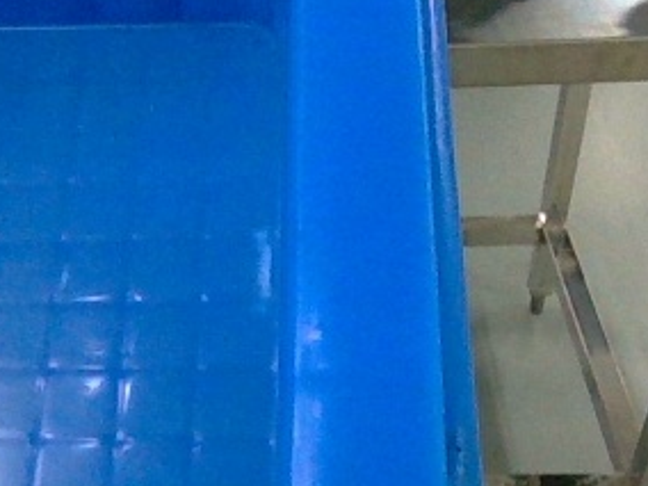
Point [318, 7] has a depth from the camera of 11.3 centimeters.
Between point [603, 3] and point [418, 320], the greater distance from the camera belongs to point [603, 3].
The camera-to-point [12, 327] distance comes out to 26.2 centimeters.
